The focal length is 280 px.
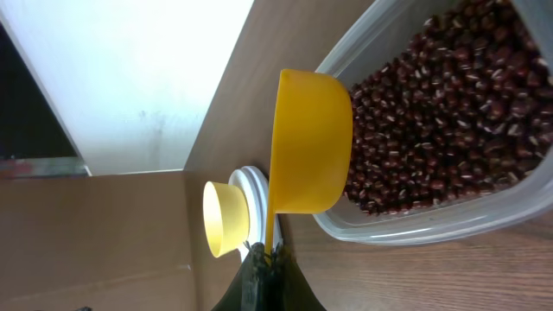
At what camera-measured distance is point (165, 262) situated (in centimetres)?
111.9

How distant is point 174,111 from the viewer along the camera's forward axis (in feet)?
2.601

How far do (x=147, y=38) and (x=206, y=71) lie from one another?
0.150 meters

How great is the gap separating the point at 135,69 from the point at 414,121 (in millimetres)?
594

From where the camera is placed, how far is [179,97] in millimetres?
724

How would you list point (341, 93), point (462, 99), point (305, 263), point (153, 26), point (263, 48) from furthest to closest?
point (153, 26) → point (263, 48) → point (305, 263) → point (462, 99) → point (341, 93)

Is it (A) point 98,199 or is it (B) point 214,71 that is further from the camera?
(A) point 98,199

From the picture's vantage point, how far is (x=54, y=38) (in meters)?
0.483

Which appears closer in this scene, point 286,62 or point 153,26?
point 286,62

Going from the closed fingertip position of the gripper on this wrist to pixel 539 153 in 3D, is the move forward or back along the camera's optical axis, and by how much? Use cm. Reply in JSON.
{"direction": "forward", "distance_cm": 2.1}

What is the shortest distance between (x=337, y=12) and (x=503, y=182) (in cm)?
23.1

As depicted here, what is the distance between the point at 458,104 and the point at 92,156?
3.645 feet

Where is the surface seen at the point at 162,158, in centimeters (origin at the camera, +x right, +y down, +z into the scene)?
(-44.1, 1.4, 111.0)

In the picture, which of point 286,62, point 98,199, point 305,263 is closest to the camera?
point 305,263

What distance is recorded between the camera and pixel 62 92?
62.6 centimetres

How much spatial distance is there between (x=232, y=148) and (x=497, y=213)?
545 mm

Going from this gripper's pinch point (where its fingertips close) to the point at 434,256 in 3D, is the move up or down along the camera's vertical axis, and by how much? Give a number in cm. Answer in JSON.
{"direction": "down", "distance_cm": 3.9}

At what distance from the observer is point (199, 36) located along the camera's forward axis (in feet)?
1.763

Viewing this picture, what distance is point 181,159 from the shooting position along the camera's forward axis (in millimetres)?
1157

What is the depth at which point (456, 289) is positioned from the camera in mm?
189

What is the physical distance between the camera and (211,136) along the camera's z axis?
0.786 meters

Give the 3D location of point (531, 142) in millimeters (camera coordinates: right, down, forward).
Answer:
(110, -5, 118)

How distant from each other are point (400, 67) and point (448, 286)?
15.3 centimetres

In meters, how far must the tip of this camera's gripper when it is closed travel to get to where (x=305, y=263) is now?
0.289

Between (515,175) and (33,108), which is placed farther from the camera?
(33,108)

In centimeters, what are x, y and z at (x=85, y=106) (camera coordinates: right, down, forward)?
(-47.0, -12.0, 69.2)

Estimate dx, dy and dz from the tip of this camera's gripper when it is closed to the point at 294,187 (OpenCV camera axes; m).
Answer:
(0.008, -0.023, 0.009)
